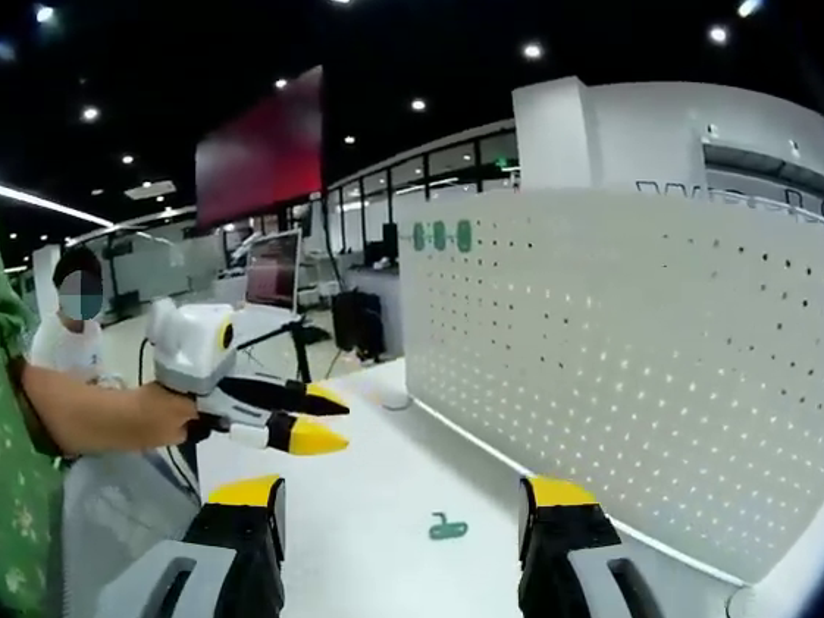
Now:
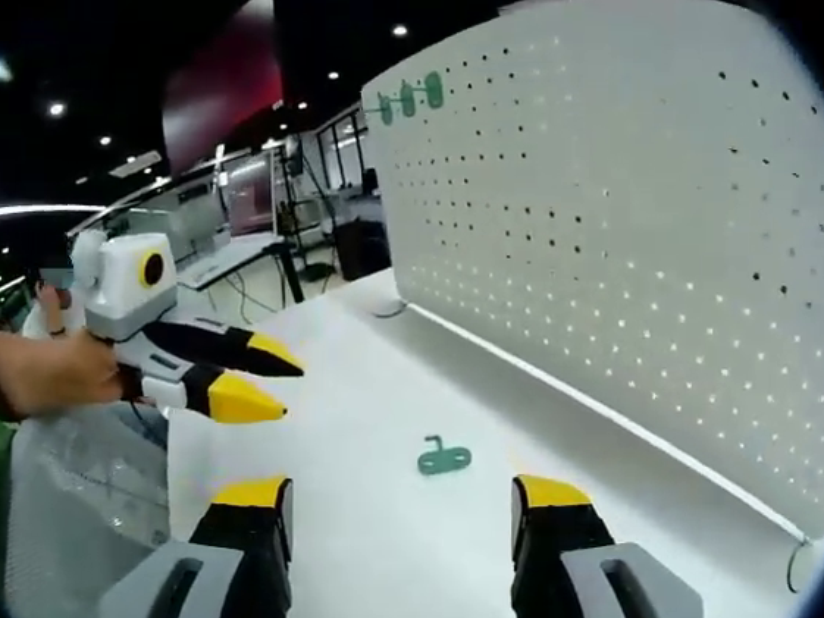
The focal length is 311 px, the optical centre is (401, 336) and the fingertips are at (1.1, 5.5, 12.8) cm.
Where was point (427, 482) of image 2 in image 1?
[431, 546]
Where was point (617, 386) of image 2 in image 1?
[601, 474]
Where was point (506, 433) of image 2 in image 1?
[496, 513]
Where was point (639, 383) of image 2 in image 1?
[618, 471]
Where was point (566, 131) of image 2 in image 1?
[574, 284]
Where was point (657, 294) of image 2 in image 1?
[637, 408]
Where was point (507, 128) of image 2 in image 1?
[521, 281]
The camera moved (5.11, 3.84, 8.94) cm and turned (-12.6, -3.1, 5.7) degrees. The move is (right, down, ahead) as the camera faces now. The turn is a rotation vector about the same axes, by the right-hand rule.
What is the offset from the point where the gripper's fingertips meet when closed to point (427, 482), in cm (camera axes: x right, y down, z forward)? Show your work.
Match in image 1: (431, 546)
Lens distortion: too large to triangulate
Estimated depth ≈ 23.8 cm
Right of the camera ≈ 2.2 cm
Down from the camera ≈ 12.2 cm
Offset = (right, down, depth) - fingertips = (2.2, 12.2, 23.8) - (1.1, 5.5, 12.8) = (1.1, 6.7, 11.0) cm
Between the fingers? no
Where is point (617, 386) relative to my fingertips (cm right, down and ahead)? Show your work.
Match in image 1: (601, 474)
Lens distortion: too large to triangulate
Estimated depth ≈ 23.3 cm
Right of the camera ≈ 19.9 cm
Down from the camera ≈ 4.6 cm
Offset = (right, down, depth) - fingertips = (19.9, 4.6, 23.3) - (1.1, 5.5, 12.8) = (18.8, -0.9, 10.5) cm
Between the fingers? no
